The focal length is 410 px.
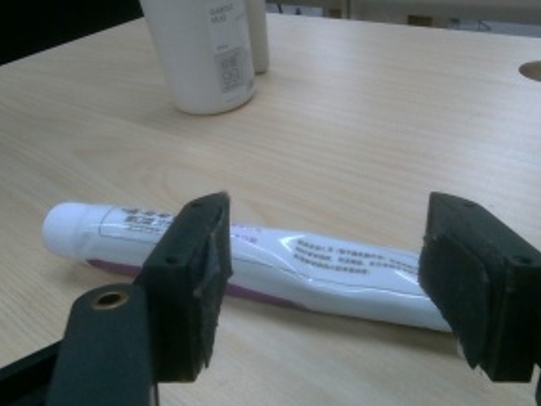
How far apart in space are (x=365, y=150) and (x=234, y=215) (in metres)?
0.096

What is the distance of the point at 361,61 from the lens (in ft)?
1.255

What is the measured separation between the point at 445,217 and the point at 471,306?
2.1 cm

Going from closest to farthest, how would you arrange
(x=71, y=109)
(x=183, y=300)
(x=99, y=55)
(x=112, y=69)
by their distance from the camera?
(x=183, y=300) → (x=71, y=109) → (x=112, y=69) → (x=99, y=55)

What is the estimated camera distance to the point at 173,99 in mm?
336

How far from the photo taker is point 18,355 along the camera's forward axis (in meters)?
0.175

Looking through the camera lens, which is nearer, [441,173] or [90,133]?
[441,173]

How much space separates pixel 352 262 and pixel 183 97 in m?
0.216

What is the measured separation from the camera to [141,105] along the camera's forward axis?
1.178ft

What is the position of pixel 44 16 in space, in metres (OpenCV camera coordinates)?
(-0.443, -0.368, 0.820)

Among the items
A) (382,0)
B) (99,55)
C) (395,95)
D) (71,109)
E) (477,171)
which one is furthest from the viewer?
(382,0)

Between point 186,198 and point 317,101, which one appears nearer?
point 186,198

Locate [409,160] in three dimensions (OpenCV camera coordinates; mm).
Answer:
(85, -26, 249)

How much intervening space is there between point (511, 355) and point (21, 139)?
1.190ft

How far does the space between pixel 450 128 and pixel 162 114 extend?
221 millimetres

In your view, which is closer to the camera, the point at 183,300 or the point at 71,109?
the point at 183,300

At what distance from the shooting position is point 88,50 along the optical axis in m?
0.510

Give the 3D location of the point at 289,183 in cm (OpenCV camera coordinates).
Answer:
(1.1, -1.2, 24.6)

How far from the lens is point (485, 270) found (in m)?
0.073

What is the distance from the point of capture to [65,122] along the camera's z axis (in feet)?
1.144

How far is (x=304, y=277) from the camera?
161 millimetres

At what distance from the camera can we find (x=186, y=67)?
0.303 meters

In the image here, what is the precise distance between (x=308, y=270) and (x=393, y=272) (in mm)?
33
